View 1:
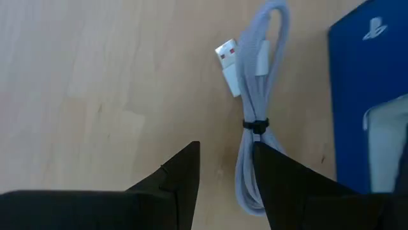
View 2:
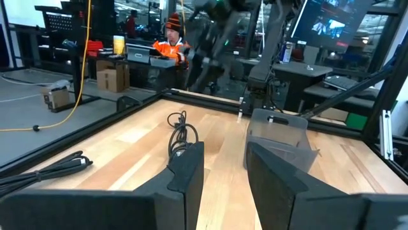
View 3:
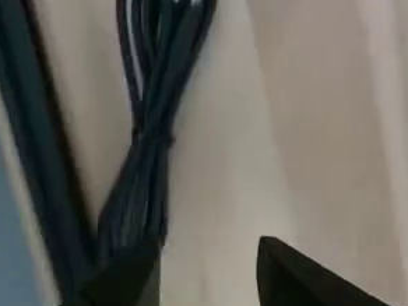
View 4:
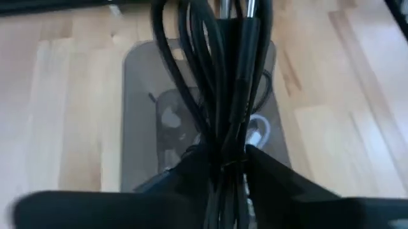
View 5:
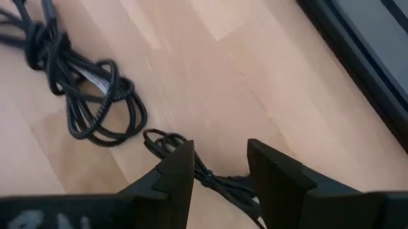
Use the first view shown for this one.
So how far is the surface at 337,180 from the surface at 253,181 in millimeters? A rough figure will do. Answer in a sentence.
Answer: The Euclidean distance from the surface at 337,180 to the surface at 253,181 measures 56 millimetres.
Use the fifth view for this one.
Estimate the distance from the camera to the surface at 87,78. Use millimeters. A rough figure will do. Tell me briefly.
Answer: The surface at 87,78 is at a depth of 179 millimetres.
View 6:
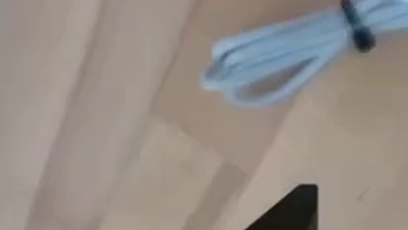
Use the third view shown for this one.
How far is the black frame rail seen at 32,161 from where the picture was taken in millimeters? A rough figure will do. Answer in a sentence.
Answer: The camera depth at the black frame rail seen at 32,161 is 224 millimetres.
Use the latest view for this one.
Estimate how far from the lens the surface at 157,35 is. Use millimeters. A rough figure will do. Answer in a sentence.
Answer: The range from the camera to the surface at 157,35 is 206 millimetres.
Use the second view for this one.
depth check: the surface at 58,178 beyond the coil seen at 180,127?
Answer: No
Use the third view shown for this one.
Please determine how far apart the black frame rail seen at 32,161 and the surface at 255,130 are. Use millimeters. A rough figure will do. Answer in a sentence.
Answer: The estimated distance from the surface at 255,130 to the black frame rail seen at 32,161 is 113 millimetres.
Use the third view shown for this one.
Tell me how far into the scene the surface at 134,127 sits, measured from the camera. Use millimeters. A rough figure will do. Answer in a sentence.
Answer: The camera sees the surface at 134,127 at a depth of 221 millimetres.
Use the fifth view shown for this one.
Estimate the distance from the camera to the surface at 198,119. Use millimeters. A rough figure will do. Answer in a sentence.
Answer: The distance between the lens and the surface at 198,119 is 189 millimetres.
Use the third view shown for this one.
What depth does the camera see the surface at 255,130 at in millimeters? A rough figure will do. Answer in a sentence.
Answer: The surface at 255,130 has a depth from the camera of 223 millimetres.
